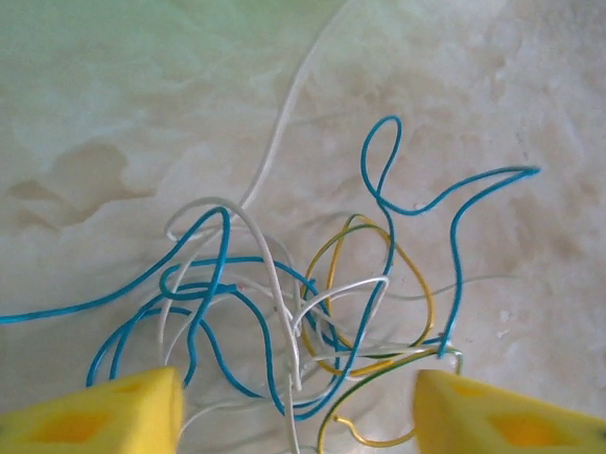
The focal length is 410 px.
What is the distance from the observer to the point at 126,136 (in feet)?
0.514

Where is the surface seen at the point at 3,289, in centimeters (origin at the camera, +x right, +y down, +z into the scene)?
(-9.2, 1.9, 12.2)

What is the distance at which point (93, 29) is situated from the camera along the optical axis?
0.165 metres

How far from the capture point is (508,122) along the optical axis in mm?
284

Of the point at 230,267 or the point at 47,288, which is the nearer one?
the point at 47,288

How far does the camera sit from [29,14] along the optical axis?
15.5 cm

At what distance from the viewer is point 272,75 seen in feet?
0.658

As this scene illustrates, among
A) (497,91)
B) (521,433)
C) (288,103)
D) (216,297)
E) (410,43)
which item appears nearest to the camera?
(521,433)

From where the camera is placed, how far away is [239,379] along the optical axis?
14.5 cm

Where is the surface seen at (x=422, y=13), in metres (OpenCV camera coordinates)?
(0.080, -0.144, 0.280)

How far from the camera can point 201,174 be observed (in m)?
0.166

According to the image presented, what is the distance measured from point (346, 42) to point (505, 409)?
212 mm

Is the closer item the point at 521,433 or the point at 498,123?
the point at 521,433

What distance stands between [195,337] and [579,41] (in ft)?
1.429

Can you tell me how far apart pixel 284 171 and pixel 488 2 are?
260mm

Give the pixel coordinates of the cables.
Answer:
[301,310]

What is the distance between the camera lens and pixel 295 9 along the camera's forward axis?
22.3cm

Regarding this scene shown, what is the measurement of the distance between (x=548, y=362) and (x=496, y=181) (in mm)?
109
